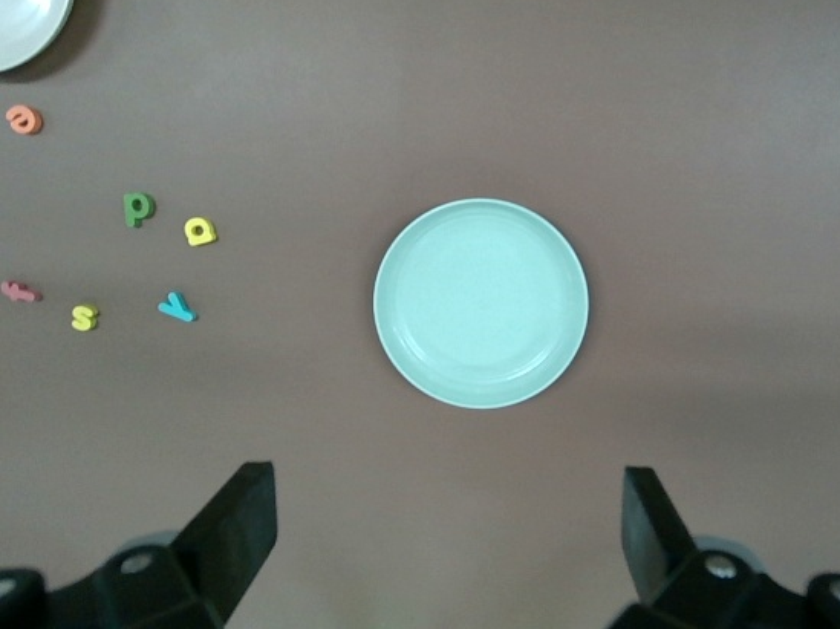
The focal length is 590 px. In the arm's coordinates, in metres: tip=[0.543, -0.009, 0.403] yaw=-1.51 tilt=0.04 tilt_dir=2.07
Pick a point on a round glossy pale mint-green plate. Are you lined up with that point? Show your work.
Round glossy pale mint-green plate: pixel (481, 303)
Going straight down, the gripper lands at: (493, 270)
Error right in the image ≈ -0.013 m
Error up in the image ≈ -0.032 m
Image right, in the arm's axes = (cos(yaw), sin(yaw)) = (cos(-1.51), sin(-1.51)) = (0.061, -0.998)
Image up, in the arm's axes = (-sin(yaw), cos(yaw)) = (0.998, 0.061)
Move = error right * image right + error up * image up = -0.013 * (0.061, -0.998) + (-0.032) * (0.998, 0.061) = (-0.033, 0.011) m
Goal = tip + move = (0.543, -0.009) + (-0.033, 0.011) = (0.510, 0.002) m
Distance to move = sqrt((-0.033)^2 + 0.011^2) = 0.035 m
Lined up (within 0.02 m)? 0.035 >= 0.02, so no
